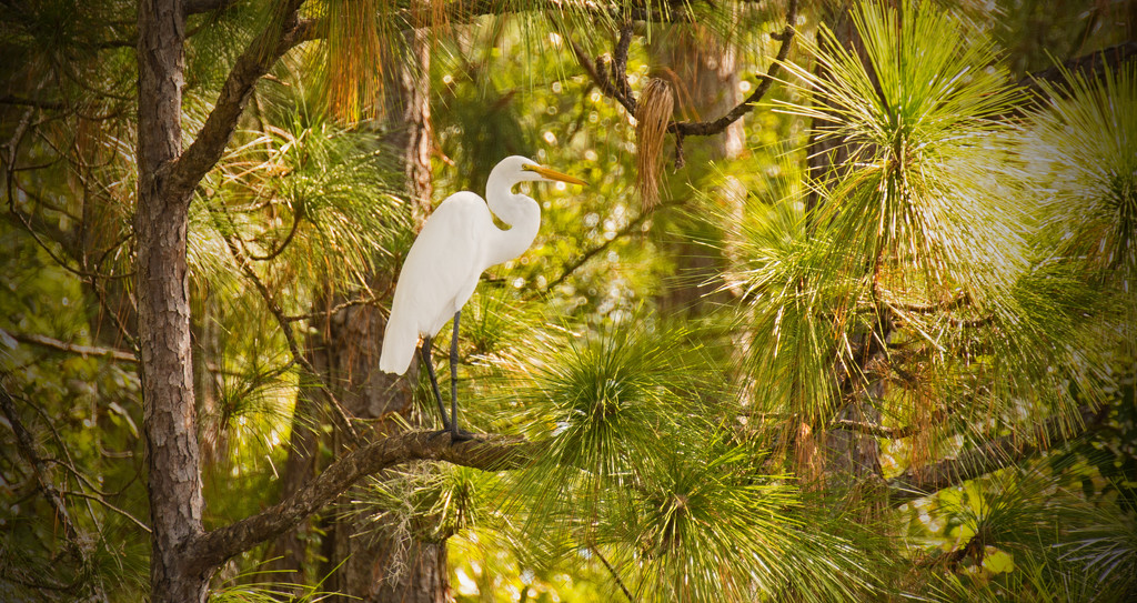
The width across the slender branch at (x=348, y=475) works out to 0.06 metres.
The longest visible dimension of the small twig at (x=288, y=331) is 0.79 metres.
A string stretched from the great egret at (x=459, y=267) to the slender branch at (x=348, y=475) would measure 0.52 metres.
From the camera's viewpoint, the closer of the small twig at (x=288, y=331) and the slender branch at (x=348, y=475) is the slender branch.
